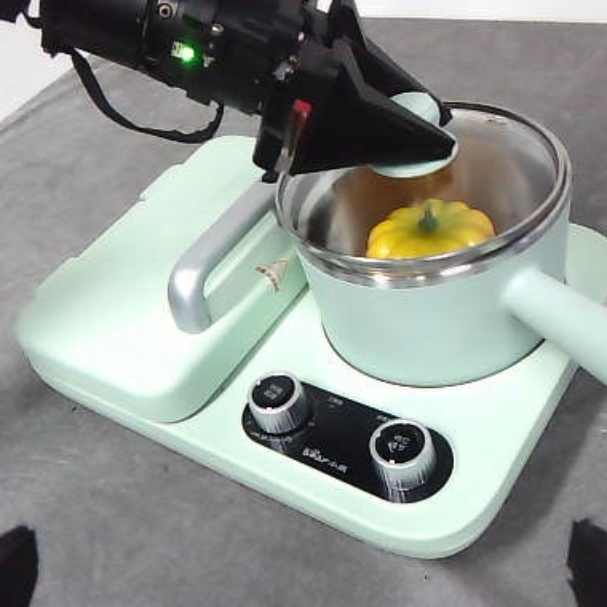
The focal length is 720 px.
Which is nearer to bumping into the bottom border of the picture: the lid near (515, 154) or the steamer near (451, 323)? The steamer.
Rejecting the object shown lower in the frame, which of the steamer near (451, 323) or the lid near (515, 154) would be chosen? The lid.
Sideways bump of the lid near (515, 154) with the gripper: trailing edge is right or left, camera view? Left.
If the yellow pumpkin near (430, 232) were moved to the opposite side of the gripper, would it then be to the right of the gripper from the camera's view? No.
